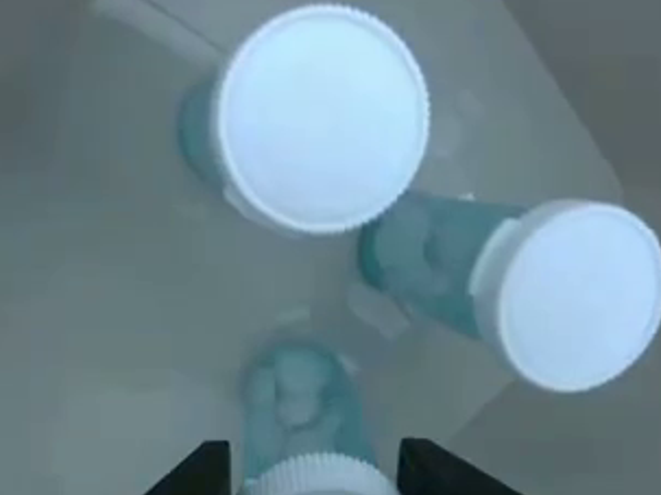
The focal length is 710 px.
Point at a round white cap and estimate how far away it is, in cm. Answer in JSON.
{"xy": [319, 110], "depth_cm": 8.3}
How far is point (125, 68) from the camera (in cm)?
13.5
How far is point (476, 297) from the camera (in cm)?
9.7
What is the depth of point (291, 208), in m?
0.085
